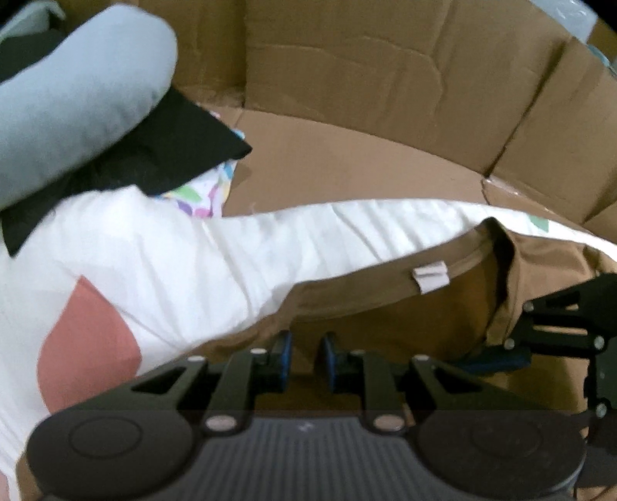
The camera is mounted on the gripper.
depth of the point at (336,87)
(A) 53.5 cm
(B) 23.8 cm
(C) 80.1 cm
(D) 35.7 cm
B
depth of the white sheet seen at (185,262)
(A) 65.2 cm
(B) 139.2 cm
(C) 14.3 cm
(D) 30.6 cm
C
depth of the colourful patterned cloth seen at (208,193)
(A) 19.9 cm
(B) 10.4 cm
A
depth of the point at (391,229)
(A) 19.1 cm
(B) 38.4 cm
A
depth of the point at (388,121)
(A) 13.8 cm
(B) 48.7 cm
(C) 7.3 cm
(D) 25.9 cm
D
